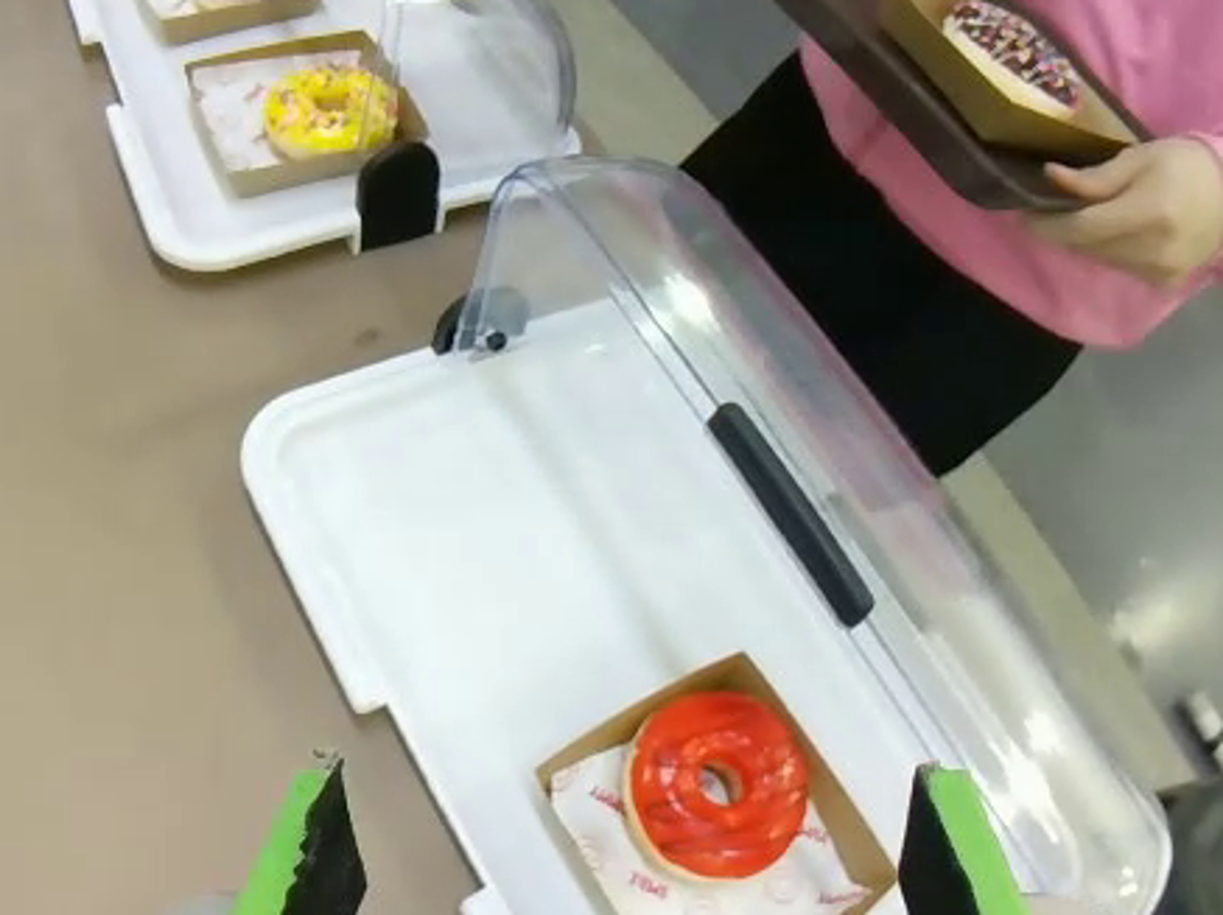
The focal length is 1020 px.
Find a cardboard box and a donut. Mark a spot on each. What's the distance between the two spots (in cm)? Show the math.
Cardboard box: pixel (866, 860), depth ≈ 47.4 cm
Donut: pixel (698, 832), depth ≈ 45.2 cm
Offset in the image plane ≈ 9.0 cm
Depth offset = 47.4 - 45.2 = 2.2 cm
Distance = √(offset in the image plane² + depth offset²) = √(9.0² + 2.2²) = 9.3 cm
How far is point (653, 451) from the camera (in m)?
0.590
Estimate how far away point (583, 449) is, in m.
0.579
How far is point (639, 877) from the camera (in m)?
0.463
